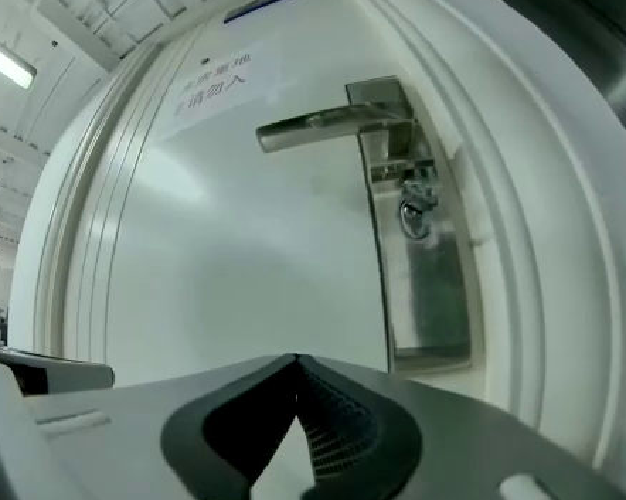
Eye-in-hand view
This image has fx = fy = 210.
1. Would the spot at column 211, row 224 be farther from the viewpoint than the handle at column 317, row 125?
Yes.
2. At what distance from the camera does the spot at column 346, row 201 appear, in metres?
0.204 metres.
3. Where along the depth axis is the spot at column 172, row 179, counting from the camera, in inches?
11.5 inches.
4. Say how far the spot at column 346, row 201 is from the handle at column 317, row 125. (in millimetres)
77 millimetres.
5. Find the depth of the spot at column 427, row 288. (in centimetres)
15.9 centimetres.
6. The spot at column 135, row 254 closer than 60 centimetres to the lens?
Yes.
